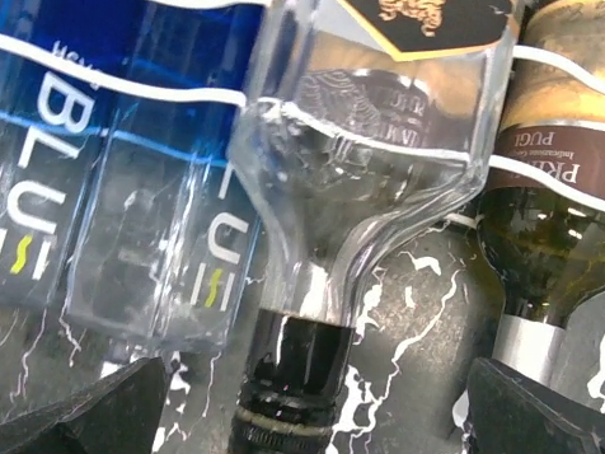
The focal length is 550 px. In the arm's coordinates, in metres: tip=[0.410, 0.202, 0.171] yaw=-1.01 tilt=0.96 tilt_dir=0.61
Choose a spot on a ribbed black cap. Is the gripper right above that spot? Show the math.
Ribbed black cap: at (292, 373)
Going straight down, the gripper lands at: (315, 367)
Gap right in the image ~ -0.006 m
Gap up in the image ~ -0.002 m
Image right, in the arm's axes = (cos(yaw), sin(yaw)) = (cos(-1.01), sin(-1.01)) = (0.532, -0.847)
Image up, in the arm's axes = (-sin(yaw), cos(yaw)) = (0.847, 0.532)
Move = gap right * image right + gap up * image up = -0.006 * (0.532, -0.847) + (-0.002) * (0.847, 0.532) = (-0.005, 0.004) m
Goal = tip + move = (0.410, 0.202) + (-0.005, 0.004) = (0.405, 0.206) m
Length of the move = sqrt((-0.005)**2 + 0.004**2) = 0.006 m
Lined up (within 0.02 m)? 0.006 < 0.02, so yes
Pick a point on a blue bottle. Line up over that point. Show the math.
Blue bottle: at (169, 224)
Going straight down, the gripper lands at: (315, 367)
Gap right in the image ~ -0.068 m
Gap up in the image ~ 0.058 m
Image right, in the arm's axes = (cos(yaw), sin(yaw)) = (cos(-1.01), sin(-1.01)) = (0.532, -0.847)
Image up, in the arm's axes = (-sin(yaw), cos(yaw)) = (0.847, 0.532)
Move = gap right * image right + gap up * image up = -0.068 * (0.532, -0.847) + 0.058 * (0.847, 0.532) = (0.013, 0.088) m
Goal = tip + move = (0.410, 0.202) + (0.013, 0.088) = (0.423, 0.290) m
Length of the move = sqrt(0.013**2 + 0.088**2) = 0.089 m
Already lined up (within 0.02 m)? 0.089 >= 0.02, so no
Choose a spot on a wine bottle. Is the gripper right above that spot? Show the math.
Wine bottle: at (562, 247)
Going straight down, the gripper lands at: (315, 367)
Gap right in the image ~ 0.101 m
Gap up in the image ~ 0.048 m
Image right, in the arm's axes = (cos(yaw), sin(yaw)) = (cos(-1.01), sin(-1.01)) = (0.532, -0.847)
Image up, in the arm's axes = (-sin(yaw), cos(yaw)) = (0.847, 0.532)
Move = gap right * image right + gap up * image up = 0.101 * (0.532, -0.847) + 0.048 * (0.847, 0.532) = (0.094, -0.060) m
Goal = tip + move = (0.410, 0.202) + (0.094, -0.060) = (0.504, 0.142) m
Length of the move = sqrt(0.094**2 + (-0.060)**2) = 0.112 m
Lined up (within 0.02 m)? 0.112 >= 0.02, so no
